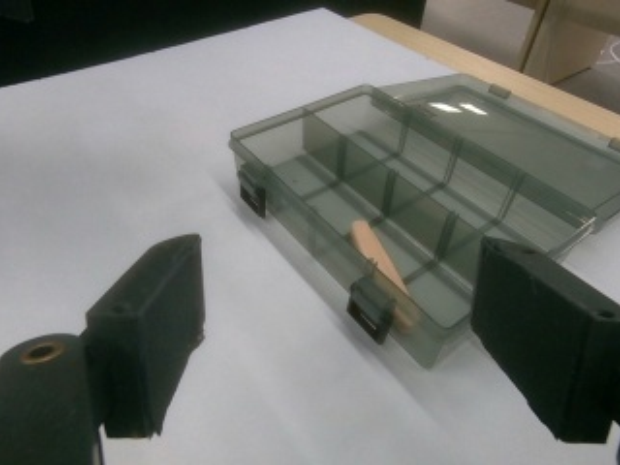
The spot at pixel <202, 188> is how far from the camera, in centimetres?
31.2 centimetres
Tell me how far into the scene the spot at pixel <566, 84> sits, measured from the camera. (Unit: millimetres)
1663 millimetres
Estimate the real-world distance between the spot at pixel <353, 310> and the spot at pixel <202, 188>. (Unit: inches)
6.0 inches
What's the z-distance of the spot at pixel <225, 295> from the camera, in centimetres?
24.5 centimetres
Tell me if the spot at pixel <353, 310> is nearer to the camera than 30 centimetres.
yes
